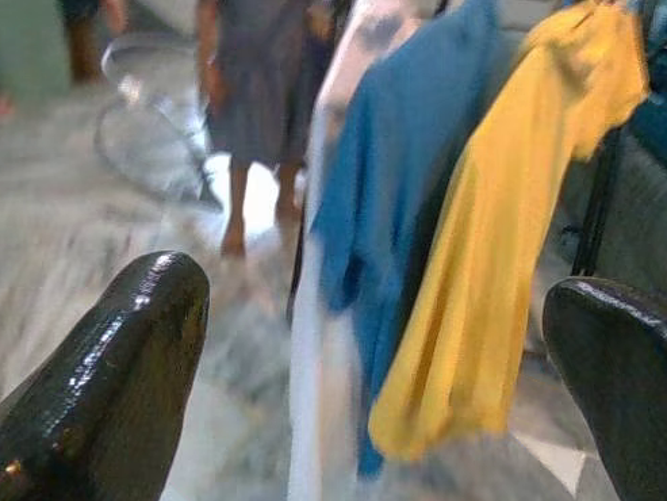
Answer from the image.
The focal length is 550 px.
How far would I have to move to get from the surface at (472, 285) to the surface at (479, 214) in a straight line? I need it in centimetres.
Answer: Just about 8.2 centimetres.
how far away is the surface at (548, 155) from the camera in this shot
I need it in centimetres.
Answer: Maybe 58.8 centimetres.
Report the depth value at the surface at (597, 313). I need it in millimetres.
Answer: It's 86 millimetres away.
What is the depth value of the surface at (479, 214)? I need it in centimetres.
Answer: 50.2 centimetres or so.
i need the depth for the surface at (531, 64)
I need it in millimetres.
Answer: Roughly 512 millimetres from the viewpoint.
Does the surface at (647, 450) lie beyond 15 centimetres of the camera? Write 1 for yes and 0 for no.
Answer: 0
